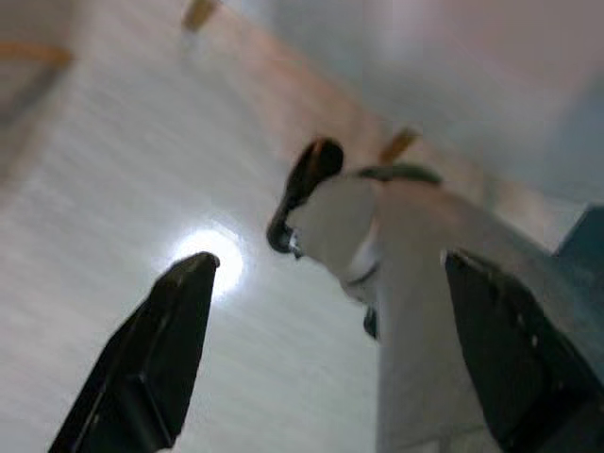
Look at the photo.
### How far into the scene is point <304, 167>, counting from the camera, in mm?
601 mm.

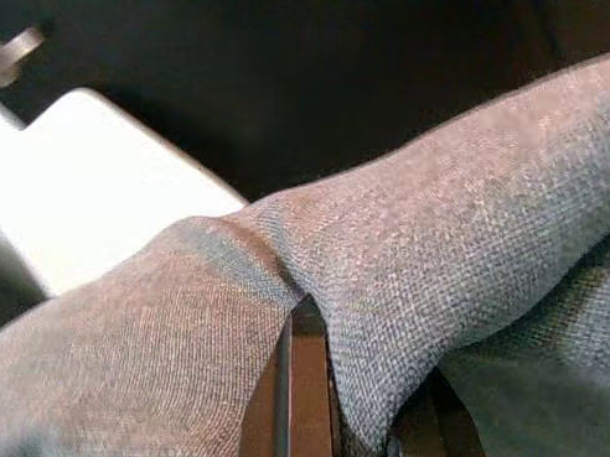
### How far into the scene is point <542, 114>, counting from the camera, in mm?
78 mm.

